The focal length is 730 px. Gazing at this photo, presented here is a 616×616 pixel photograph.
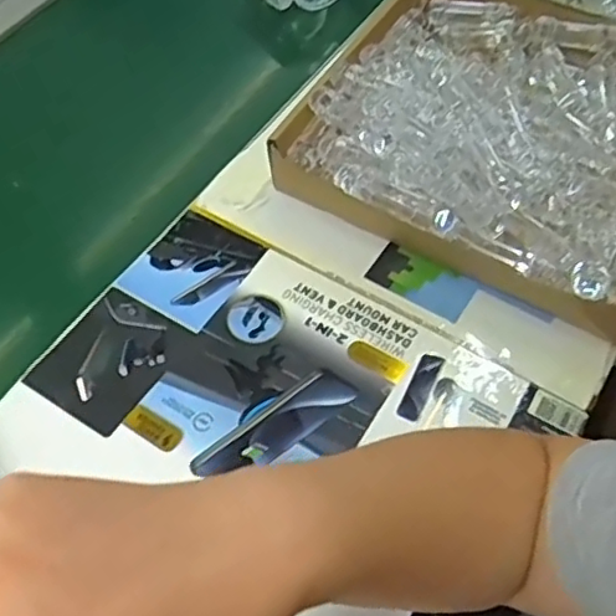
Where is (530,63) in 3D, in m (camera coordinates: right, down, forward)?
(0.197, -0.215, 0.626)

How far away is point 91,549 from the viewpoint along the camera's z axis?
203 millimetres

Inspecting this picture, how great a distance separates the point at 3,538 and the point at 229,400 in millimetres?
297

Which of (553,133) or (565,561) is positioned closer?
(565,561)

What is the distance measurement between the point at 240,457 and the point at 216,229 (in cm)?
19.4

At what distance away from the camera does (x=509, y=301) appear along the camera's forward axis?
0.524 metres

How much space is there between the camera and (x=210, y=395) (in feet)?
1.640

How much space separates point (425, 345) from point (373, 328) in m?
0.039

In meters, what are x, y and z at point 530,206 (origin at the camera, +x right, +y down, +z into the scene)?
(0.161, -0.073, 0.518)

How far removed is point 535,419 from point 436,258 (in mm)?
134

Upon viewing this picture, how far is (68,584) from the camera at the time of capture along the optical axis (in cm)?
19.0

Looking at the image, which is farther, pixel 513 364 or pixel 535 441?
pixel 513 364

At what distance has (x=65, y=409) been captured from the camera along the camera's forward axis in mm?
493

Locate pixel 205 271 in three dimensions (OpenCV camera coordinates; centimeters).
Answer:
(-7.8, -2.8, 55.5)

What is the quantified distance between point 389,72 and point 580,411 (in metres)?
0.303

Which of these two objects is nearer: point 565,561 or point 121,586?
point 121,586

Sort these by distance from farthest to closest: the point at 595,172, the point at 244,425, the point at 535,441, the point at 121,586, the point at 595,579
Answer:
the point at 595,172
the point at 244,425
the point at 535,441
the point at 595,579
the point at 121,586

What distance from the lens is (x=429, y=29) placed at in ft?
2.202

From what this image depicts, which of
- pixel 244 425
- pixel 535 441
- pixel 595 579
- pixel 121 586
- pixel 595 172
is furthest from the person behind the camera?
pixel 595 172

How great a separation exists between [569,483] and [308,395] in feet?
0.658

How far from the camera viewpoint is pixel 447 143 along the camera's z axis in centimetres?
51.3

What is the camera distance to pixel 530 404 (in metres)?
0.489

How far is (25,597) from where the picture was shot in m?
0.183
